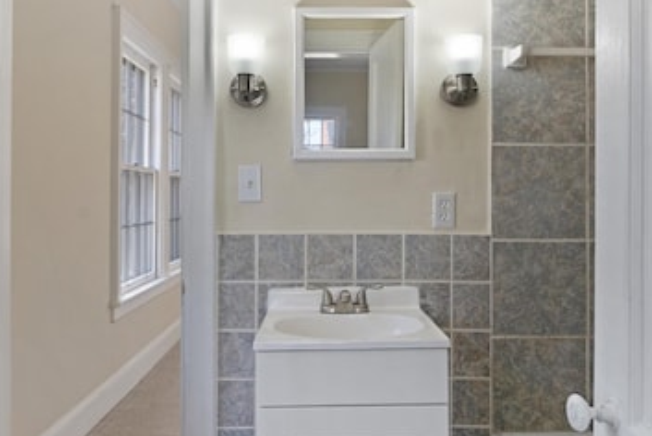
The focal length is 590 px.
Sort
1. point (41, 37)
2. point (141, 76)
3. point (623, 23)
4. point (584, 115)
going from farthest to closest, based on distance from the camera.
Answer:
point (141, 76) → point (41, 37) → point (584, 115) → point (623, 23)

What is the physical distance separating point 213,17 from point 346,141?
0.59 m

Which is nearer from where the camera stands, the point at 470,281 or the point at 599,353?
the point at 599,353

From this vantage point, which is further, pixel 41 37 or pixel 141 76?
pixel 141 76

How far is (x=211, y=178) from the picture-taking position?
1.93 m

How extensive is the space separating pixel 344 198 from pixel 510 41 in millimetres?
763

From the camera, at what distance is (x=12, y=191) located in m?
2.32

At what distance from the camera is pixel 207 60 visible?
6.32 ft

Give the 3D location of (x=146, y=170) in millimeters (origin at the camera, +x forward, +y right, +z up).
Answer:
(4258, -1290, 341)

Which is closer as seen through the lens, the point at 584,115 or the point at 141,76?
the point at 584,115

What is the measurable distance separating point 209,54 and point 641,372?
1.59 meters

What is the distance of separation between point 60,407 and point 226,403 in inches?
48.1

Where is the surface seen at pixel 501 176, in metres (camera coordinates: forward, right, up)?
(1.98, 0.59, 0.14)

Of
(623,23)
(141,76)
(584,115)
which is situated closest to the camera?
(623,23)

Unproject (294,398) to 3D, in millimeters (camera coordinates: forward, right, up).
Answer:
(1565, -83, -476)

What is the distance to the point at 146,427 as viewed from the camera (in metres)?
3.09

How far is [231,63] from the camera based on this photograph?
6.45 ft

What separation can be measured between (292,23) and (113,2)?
1.95m

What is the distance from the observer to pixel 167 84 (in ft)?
15.3

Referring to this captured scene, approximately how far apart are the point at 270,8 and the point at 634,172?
1.52 metres

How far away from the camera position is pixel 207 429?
192cm

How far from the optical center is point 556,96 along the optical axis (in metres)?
1.97

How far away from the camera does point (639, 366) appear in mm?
741
